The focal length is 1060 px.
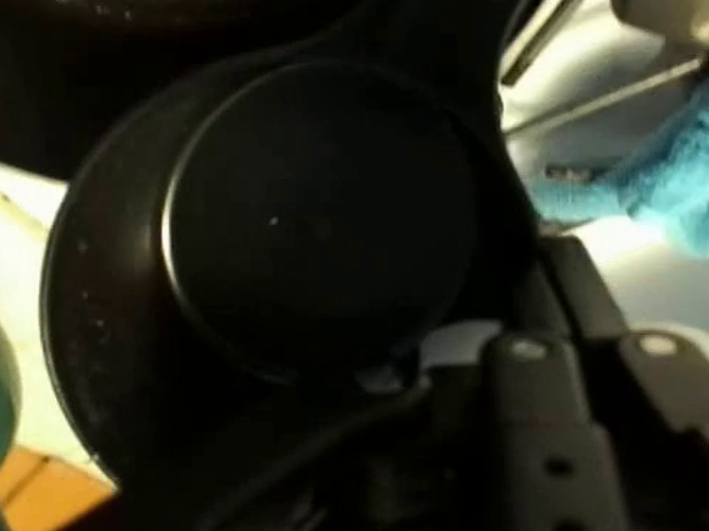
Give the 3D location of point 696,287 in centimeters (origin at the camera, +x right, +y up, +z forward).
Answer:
(18.4, -1.1, 57.6)

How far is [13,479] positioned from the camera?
1.953 ft

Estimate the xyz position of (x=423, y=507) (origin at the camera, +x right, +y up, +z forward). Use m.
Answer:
(0.008, -0.028, 0.126)

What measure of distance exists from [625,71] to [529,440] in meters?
0.382

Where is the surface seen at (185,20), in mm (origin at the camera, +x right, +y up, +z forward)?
(-57, 83, 351)

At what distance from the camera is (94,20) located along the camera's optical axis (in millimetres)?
334

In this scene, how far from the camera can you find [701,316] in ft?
1.897

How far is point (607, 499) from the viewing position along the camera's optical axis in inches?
3.75

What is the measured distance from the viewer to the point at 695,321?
1.907ft

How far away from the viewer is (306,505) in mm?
107

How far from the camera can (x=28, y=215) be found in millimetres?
464

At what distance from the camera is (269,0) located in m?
0.360

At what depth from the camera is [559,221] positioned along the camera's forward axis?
21.56 inches
